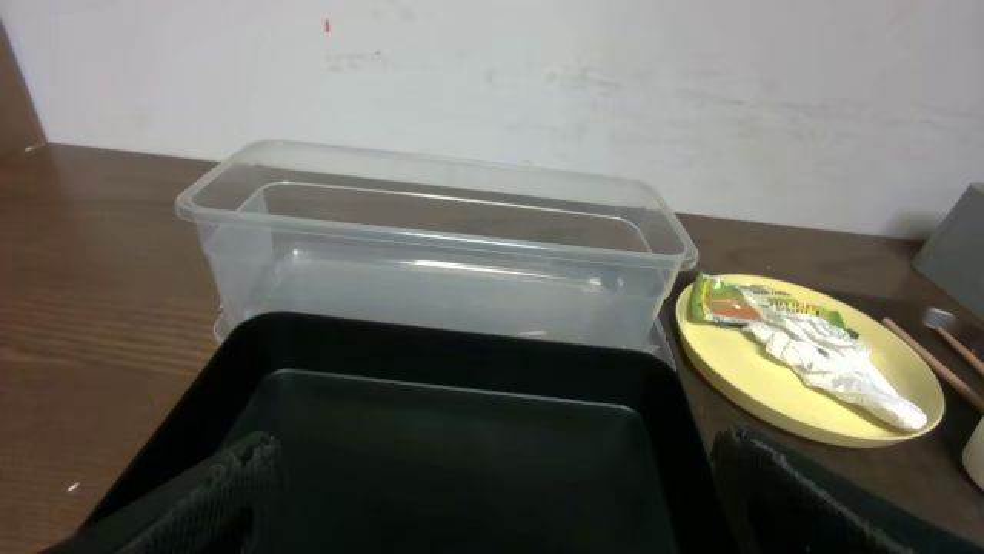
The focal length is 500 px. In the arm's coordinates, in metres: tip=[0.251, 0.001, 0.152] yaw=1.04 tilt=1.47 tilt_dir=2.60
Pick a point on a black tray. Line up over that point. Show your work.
Black tray: at (595, 485)
Spot straight below the gripper: below the image
Error right in the image ≈ 0.078 m
Error up in the image ≈ 0.113 m
Image right, in the arm's axes = (cos(yaw), sin(yaw)) = (cos(1.04), sin(1.04)) = (0.506, 0.862)
Image up, in the arm's axes = (-sin(yaw), cos(yaw)) = (-0.862, 0.506)
Move = error right · image right + error up · image up = 0.078 · (0.506, 0.862) + 0.113 · (-0.862, 0.506) = (-0.058, 0.124) m
New position = tip + move = (0.251, 0.001) + (-0.058, 0.124) = (0.193, 0.125) m
Distance to move = √((-0.058)² + 0.124²) = 0.137 m
Lined up to begin with (within 0.02 m)? 0.137 ≥ 0.02, so no
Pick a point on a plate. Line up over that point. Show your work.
Plate: at (754, 379)
Spot straight below the gripper: below the image
Error right in the image ≈ 0.211 m
Error up in the image ≈ 0.210 m
Image right, in the arm's axes = (cos(yaw), sin(yaw)) = (cos(1.04), sin(1.04)) = (0.506, 0.862)
Image up, in the arm's axes = (-sin(yaw), cos(yaw)) = (-0.862, 0.506)
Move = error right · image right + error up · image up = 0.211 · (0.506, 0.862) + 0.210 · (-0.862, 0.506) = (-0.074, 0.288) m
New position = tip + move = (0.251, 0.001) + (-0.074, 0.288) = (0.177, 0.289) m
Distance to move = √((-0.074)² + 0.288²) = 0.297 m
Lined up to begin with (within 0.02 m)? 0.297 ≥ 0.02, so no
